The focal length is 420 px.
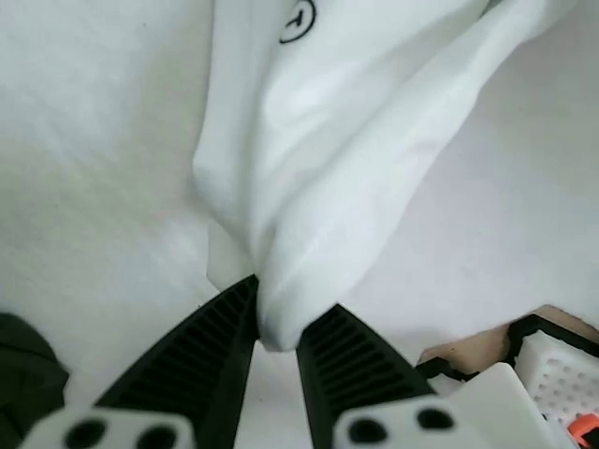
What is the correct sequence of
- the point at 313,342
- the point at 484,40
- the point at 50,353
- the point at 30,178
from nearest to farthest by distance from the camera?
the point at 313,342
the point at 484,40
the point at 30,178
the point at 50,353

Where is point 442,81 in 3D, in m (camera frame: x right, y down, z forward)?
(0.044, -0.044, 0.131)

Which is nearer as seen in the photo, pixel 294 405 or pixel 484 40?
pixel 484 40

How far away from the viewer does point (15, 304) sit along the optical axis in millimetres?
195

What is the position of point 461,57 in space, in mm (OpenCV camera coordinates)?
(51, -52, 132)

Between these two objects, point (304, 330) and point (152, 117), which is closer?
point (304, 330)

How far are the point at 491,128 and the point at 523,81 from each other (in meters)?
0.020

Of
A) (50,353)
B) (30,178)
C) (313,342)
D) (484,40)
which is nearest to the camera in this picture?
(313,342)

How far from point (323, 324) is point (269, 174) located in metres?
0.048

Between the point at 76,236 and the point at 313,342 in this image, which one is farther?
the point at 76,236

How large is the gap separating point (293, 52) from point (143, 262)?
113 mm

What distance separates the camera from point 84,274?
190 mm

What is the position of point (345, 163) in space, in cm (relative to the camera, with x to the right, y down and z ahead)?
(1.4, -1.8, 12.5)

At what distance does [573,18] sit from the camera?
15.4cm

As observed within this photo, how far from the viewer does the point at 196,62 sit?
15.2 centimetres

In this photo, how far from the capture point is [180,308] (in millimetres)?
201

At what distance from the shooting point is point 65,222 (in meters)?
0.177

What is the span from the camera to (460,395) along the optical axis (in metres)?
0.202

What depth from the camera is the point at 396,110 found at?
0.424 ft

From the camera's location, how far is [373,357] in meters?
0.098

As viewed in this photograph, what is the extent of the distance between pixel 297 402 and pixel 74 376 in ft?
0.385

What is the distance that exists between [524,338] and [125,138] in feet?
0.710

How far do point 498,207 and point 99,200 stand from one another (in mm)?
171
